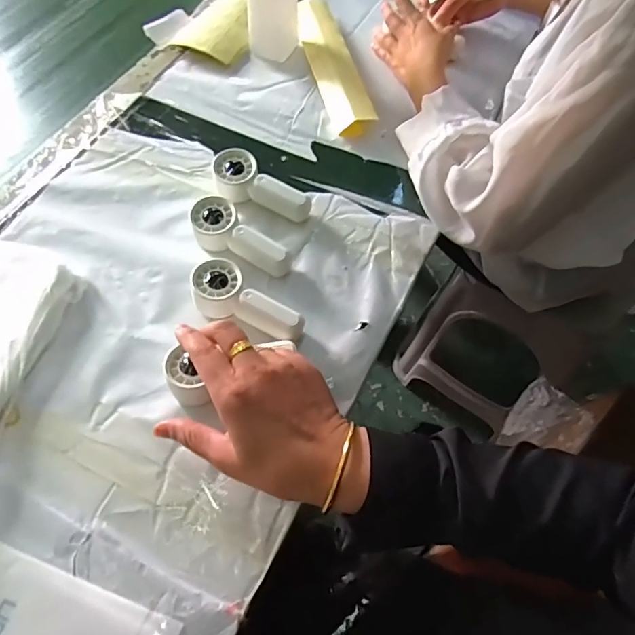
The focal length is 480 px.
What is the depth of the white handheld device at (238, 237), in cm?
46.9
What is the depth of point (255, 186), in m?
0.49
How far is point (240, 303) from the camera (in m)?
0.42
